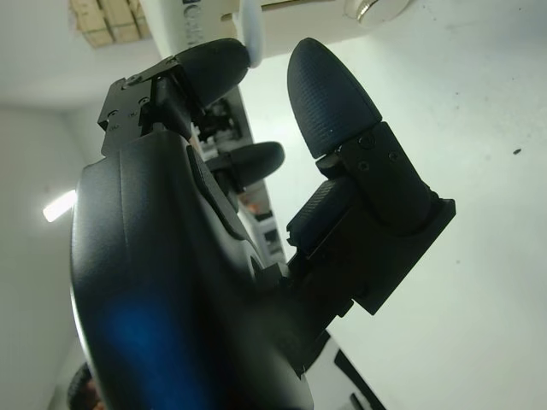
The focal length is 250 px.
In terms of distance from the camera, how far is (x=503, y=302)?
0.197m

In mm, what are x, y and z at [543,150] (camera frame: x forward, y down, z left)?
(146, -28, -164)

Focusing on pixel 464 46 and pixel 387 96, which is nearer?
pixel 464 46

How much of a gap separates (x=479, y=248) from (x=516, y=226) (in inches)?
1.40

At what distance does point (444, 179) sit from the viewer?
0.207 meters

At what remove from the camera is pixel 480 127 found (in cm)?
17.1

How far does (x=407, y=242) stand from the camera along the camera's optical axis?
5.2cm

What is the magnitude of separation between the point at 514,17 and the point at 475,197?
4.58 inches

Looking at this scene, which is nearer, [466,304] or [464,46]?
[464,46]

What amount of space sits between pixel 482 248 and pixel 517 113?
105mm

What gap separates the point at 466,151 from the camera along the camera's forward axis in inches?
7.26

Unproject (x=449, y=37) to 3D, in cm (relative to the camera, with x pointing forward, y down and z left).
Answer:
(16.9, -10.9, -12.4)

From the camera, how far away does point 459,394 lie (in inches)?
10.67

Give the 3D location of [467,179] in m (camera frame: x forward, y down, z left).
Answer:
(0.191, -0.014, -0.151)

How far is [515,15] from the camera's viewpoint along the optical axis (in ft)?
0.441

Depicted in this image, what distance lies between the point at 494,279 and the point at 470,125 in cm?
12.4

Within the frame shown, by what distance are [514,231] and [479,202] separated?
2.8 cm

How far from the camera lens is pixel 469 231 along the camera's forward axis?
7.97 inches

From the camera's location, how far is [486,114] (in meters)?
0.166

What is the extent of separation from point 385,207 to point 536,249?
197mm
